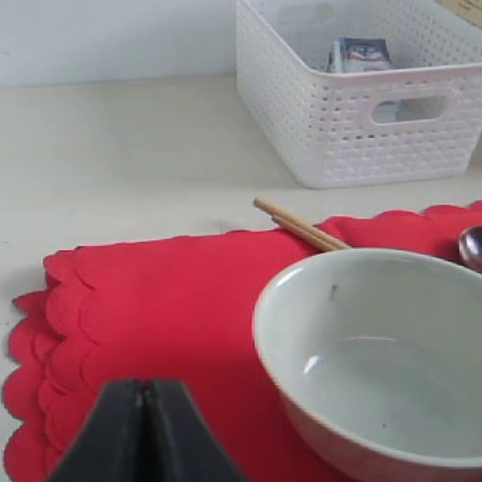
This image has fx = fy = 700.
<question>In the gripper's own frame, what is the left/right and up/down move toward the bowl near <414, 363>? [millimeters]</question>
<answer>right: 135 / down: 107</answer>
